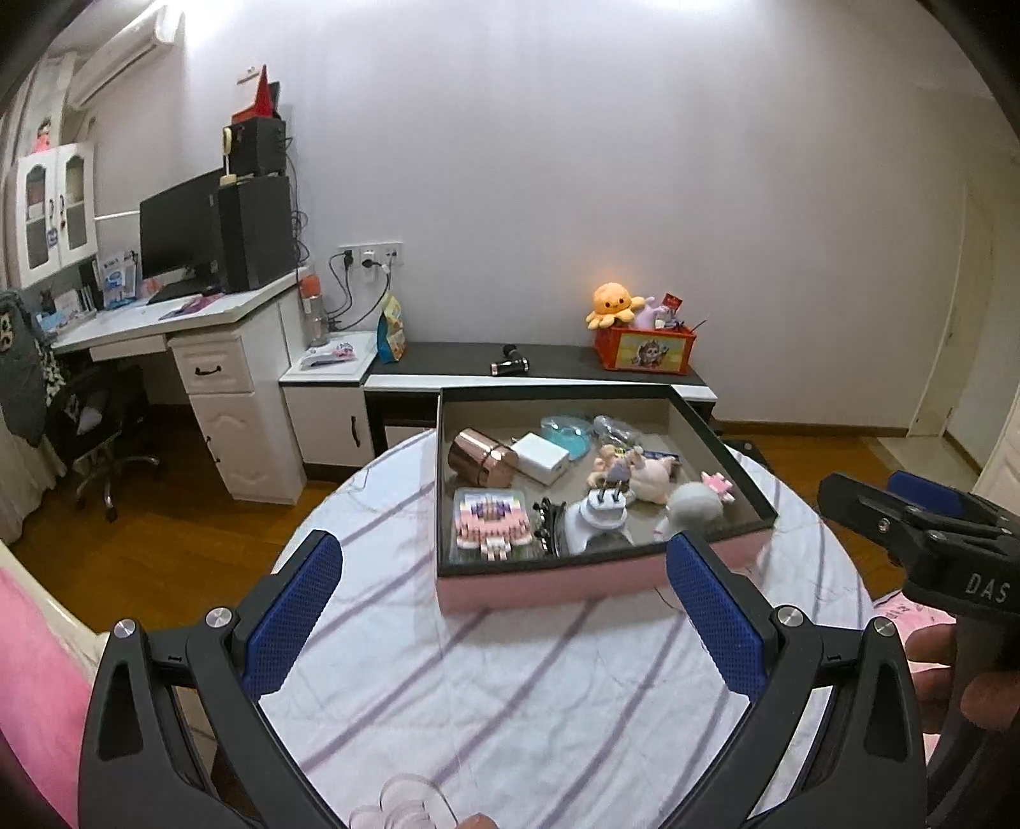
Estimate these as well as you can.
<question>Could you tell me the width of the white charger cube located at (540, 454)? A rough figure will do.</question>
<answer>around 0.06 m</answer>
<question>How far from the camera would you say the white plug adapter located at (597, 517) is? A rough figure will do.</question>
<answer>around 0.28 m</answer>
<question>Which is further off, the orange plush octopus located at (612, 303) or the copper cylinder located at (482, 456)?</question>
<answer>the orange plush octopus</answer>
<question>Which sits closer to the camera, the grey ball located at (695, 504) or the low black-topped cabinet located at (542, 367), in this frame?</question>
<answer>the grey ball</answer>
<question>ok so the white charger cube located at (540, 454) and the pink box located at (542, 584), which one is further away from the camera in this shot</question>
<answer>the white charger cube</answer>
